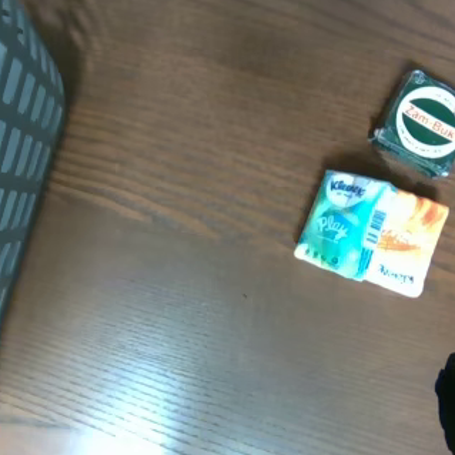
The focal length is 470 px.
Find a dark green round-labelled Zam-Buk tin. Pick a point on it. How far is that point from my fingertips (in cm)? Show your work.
Where the fingertips would meet: at (206, 380), depth ≈ 9.5 cm
Dark green round-labelled Zam-Buk tin: at (432, 114), depth ≈ 36.0 cm
Forward = object depth − fingertip depth = 36.0 − 9.5 = 26.5 cm
Right of the fingertips ≈ 17.4 cm
Down from the fingertips ≈ -11.3 cm
Straight-line distance = √(forward² + right² + down²) = √(26.5² + 17.4² + (-11.3)²) = 33.7 cm
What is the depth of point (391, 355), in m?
0.376
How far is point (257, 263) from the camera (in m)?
0.381
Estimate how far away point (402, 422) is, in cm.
37.4
